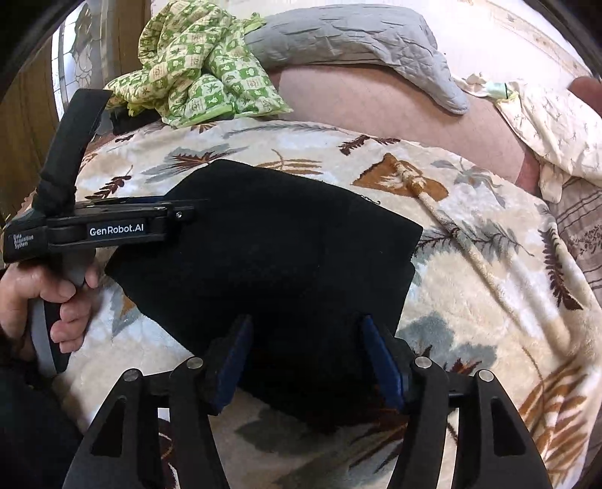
Prompt: What distance separates the blanket at x=470, y=245 from the camera?
a. 15.3 in b. 10.6 in c. 5.2 in d. 7.4 in
Response: d

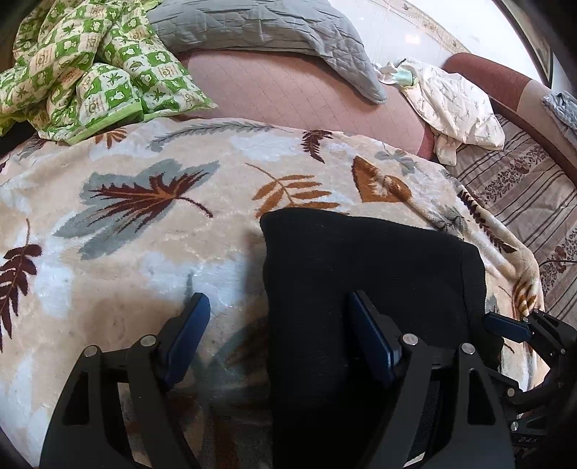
Prompt: What distance separates the pink mattress at x=296, y=90 from the camera?
a. 15.9 in b. 8.1 in
Response: a

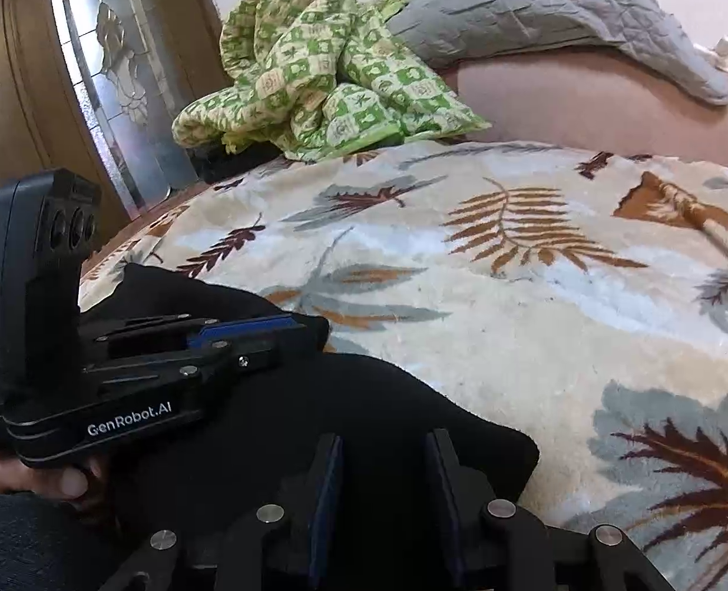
Prompt: What distance separates the pants at x=344, y=417 from the camera?
a. 5.0 in b. 15.8 in c. 8.9 in d. 2.8 in
Response: a

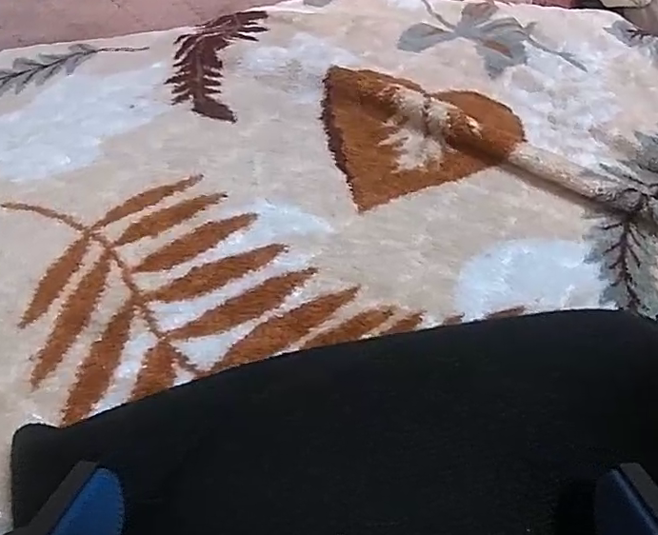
Prompt: What distance separates the cream fleece blanket at x=160, y=210 from the camera?
a. 17.3 in b. 8.7 in
Response: b

